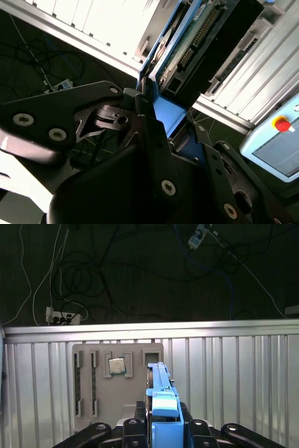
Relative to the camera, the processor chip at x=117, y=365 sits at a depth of 16 inches.
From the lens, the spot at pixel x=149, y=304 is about 50 inches away.
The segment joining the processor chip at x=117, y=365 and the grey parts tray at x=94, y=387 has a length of 3 inches.
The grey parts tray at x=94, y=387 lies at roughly 16 inches from the camera.
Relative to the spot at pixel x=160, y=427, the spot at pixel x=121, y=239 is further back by 45 inches.
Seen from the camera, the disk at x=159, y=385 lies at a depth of 7 inches.
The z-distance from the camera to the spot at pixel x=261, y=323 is 17 inches.
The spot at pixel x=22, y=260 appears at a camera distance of 49 inches.
